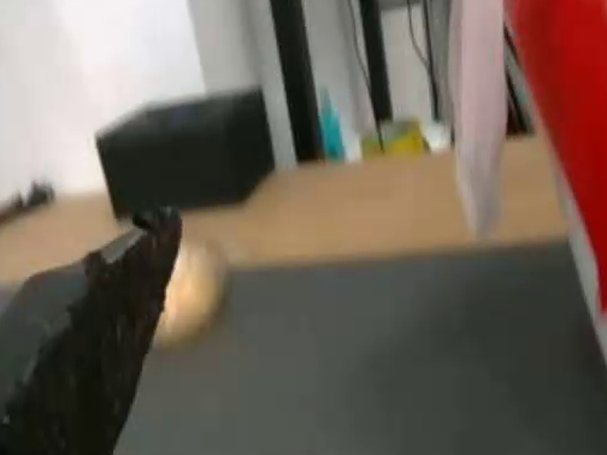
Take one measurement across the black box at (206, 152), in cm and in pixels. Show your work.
Physical size: about 22.7 cm
Edge pixels: (103, 168), (269, 143)
Apparent size = sqrt((269 - 103)^2 + (168 - 143)^2) = 168 px
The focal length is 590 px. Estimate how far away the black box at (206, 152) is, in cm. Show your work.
Depth = focal length * physical size / apparent size = 590 * 22.7 / 168 = 79.7 cm
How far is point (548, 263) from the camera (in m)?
0.517
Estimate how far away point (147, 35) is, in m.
0.877
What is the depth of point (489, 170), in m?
0.249
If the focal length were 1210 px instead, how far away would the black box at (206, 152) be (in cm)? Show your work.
Depth = focal length * physical size / apparent size = 1210 * 22.7 / 168 = 163.5 cm
